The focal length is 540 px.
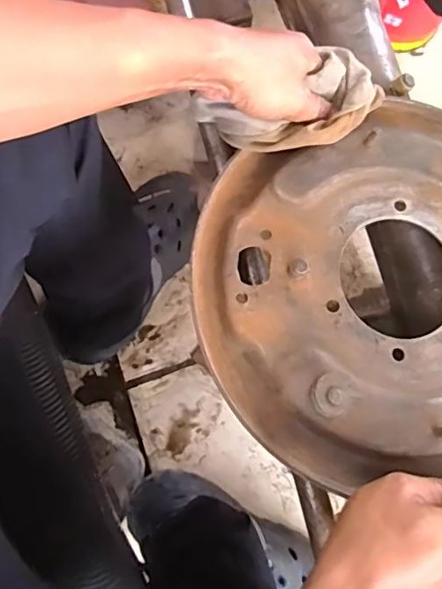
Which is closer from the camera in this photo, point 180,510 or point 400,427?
point 400,427

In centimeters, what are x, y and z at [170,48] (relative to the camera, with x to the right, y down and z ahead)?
(-3.1, -15.2, 31.6)

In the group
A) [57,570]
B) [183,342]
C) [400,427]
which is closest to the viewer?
[400,427]

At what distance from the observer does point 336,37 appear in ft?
1.50

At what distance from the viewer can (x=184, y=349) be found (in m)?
0.76

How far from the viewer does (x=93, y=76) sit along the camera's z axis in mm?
303

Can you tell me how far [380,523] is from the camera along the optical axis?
0.33 metres

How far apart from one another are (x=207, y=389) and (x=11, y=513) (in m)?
0.30

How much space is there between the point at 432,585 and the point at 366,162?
0.28 meters

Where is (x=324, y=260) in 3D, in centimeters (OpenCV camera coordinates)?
(7.8, -2.8, 40.0)

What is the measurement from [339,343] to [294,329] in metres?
0.03

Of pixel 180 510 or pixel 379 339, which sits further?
pixel 180 510

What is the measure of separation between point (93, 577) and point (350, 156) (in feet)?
1.38

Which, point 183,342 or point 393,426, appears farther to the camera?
point 183,342

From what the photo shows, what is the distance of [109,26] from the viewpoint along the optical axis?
29.6 centimetres

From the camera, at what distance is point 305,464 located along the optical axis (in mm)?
383

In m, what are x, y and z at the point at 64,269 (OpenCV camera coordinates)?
(-0.159, -0.029, 0.570)

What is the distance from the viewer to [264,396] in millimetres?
394

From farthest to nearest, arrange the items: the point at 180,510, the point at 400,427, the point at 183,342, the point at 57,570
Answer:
the point at 183,342 → the point at 180,510 → the point at 57,570 → the point at 400,427

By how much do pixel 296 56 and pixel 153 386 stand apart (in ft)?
1.67

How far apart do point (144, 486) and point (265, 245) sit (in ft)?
1.37

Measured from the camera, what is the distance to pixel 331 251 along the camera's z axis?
0.40 metres

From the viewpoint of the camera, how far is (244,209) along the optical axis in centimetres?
41.0
